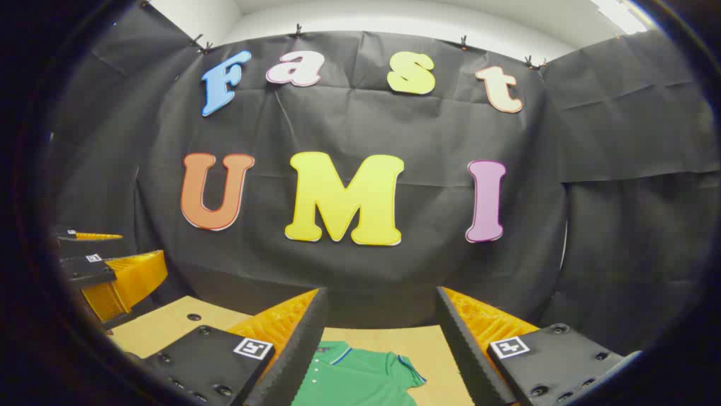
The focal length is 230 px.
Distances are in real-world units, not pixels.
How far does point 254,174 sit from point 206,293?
525 millimetres

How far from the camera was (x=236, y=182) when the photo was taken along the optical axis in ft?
2.175

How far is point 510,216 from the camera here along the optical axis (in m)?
0.668

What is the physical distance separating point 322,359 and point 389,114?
876 millimetres

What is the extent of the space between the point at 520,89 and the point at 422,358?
4.217 feet

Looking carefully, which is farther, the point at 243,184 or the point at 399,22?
the point at 399,22

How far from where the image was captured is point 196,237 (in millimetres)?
623

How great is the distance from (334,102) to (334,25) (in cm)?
58.1

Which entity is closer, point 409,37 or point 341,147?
point 341,147

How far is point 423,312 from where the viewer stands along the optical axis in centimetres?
65.9

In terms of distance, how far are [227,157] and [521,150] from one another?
1.078 m

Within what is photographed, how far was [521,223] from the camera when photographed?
66.4cm

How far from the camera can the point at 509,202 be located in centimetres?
67.4

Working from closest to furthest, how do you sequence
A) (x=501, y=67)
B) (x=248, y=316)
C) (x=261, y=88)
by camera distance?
(x=248, y=316) → (x=261, y=88) → (x=501, y=67)

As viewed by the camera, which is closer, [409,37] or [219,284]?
[219,284]

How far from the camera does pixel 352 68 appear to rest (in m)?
0.739

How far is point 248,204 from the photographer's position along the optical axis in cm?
66.0

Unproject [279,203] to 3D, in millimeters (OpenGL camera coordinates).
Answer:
(-248, -3, -665)

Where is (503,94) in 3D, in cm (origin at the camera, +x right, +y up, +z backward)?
(62.4, 54.0, -74.7)

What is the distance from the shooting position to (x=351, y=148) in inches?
27.11

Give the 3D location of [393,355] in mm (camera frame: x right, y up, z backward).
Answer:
(79, -482, -489)

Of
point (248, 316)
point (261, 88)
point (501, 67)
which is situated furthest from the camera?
point (501, 67)

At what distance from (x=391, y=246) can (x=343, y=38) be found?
0.985 meters
